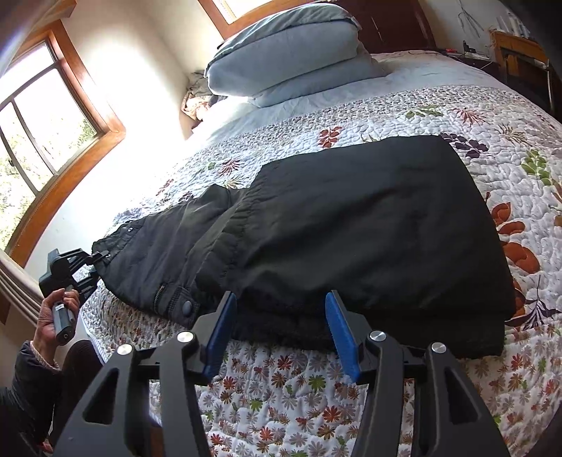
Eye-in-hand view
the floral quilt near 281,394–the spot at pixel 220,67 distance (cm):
107.1
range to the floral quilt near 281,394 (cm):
14.3
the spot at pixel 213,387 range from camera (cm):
16.8
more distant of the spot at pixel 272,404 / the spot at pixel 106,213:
spot at pixel 106,213
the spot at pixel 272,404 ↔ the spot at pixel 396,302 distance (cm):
12.7
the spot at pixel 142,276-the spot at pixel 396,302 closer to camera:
spot at pixel 396,302
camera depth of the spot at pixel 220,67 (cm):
69.5
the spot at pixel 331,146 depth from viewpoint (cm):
37.7
